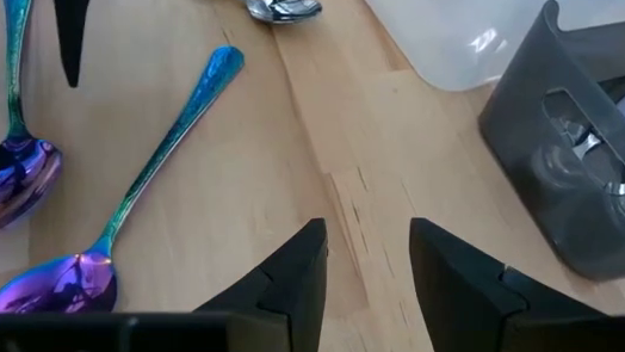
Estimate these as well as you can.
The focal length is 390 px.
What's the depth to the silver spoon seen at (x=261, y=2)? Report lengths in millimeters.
257
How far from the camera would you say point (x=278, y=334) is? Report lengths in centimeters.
5.0
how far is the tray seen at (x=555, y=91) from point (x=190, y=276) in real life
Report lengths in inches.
7.7
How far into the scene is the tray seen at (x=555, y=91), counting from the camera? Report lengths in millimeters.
179
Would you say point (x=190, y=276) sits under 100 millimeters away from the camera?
no
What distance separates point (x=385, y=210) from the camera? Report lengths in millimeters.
208
